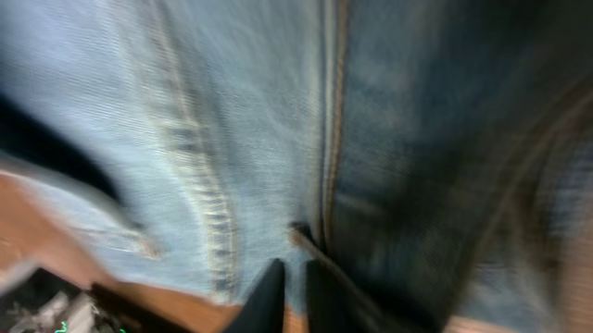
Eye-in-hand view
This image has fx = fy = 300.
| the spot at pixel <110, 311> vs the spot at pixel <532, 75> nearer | The spot at pixel <532, 75> |
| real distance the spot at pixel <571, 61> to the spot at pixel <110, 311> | 569 millimetres |
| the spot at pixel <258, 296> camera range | 68 millimetres |
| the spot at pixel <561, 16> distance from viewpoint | 72 millimetres |
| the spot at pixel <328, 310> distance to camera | 61 millimetres |
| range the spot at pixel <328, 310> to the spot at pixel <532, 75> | 78 millimetres |
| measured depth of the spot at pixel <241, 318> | 60 millimetres |
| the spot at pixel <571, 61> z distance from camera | 74 millimetres |
